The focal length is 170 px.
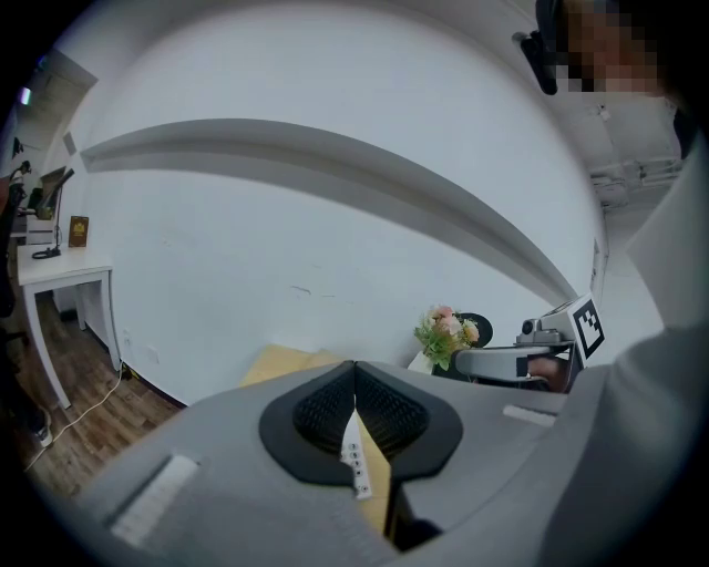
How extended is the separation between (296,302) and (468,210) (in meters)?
0.821

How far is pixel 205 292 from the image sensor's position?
584 millimetres

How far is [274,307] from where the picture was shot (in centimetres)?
62.6

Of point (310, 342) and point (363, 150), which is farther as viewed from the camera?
point (310, 342)

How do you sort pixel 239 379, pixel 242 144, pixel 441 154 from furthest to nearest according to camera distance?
pixel 239 379
pixel 242 144
pixel 441 154

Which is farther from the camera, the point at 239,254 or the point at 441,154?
the point at 239,254

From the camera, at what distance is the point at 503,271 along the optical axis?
29.46 inches

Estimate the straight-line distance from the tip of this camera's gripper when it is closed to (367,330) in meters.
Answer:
0.593

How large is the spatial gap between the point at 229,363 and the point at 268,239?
0.606 m

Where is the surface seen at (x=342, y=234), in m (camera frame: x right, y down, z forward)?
(-0.043, -0.181, 0.619)

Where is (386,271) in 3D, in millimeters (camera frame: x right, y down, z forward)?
(128, -39, 661)

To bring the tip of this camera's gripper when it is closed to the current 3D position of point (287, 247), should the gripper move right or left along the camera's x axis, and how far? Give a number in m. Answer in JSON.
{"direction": "left", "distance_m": 0.260}

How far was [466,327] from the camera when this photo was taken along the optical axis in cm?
39.3

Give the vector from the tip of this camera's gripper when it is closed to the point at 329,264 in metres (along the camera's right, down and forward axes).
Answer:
(-0.101, -0.120, 0.519)

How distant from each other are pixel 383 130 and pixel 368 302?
62.6 cm

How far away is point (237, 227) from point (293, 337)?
1.637 ft

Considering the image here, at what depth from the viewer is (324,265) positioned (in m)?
0.627

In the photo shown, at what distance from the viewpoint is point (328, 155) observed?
0.547m

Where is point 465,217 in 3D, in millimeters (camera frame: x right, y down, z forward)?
(525, -301, 672)

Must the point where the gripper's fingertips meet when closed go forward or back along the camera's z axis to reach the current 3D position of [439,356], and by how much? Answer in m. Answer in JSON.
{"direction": "forward", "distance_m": 0.280}

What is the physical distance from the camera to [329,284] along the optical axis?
2.098 feet

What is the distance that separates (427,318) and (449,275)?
0.361 metres

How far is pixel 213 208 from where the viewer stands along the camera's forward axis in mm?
542

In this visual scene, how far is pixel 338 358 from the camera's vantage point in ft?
2.011

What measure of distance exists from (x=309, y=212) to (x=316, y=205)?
3.6 cm

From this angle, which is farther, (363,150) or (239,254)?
(239,254)

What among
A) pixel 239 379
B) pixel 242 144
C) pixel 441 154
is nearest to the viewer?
pixel 441 154
